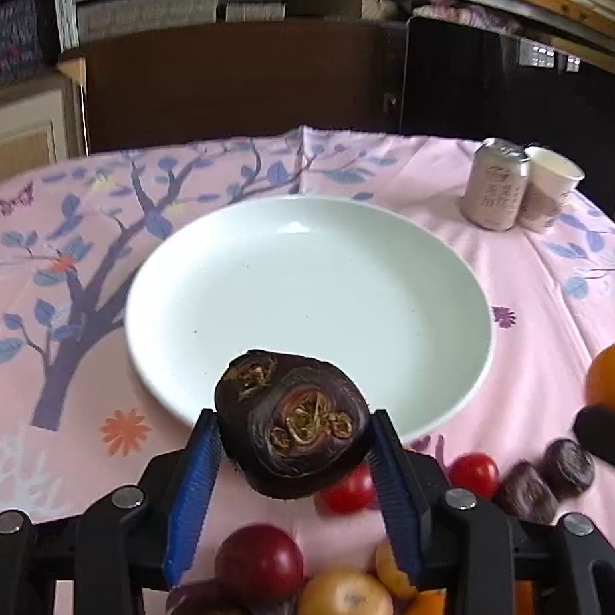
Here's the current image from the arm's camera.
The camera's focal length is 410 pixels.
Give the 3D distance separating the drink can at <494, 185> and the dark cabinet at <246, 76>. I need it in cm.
About 81.9 cm, straight-line.
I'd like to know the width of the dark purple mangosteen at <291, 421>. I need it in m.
0.042 m, roughly.
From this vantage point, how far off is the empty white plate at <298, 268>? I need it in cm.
Looks like 34.0 cm.
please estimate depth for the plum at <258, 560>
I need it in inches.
6.1 in or so.
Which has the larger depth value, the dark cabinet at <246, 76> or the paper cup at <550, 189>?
The dark cabinet is farther.
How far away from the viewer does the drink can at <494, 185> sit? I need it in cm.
The camera is 37.2 cm from the drink can at <494, 185>.
